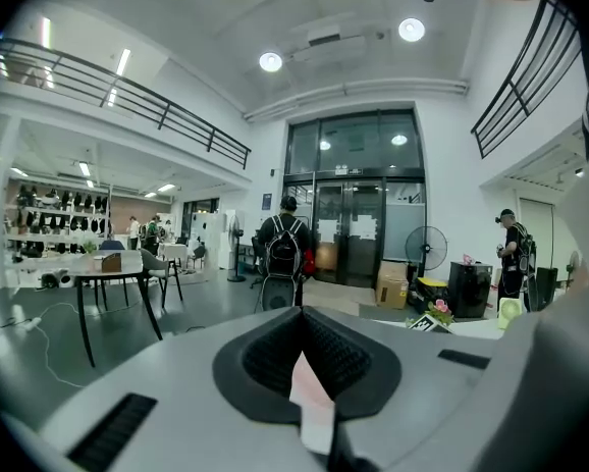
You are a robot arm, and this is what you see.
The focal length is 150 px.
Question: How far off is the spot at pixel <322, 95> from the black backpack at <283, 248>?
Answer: About 471 cm.

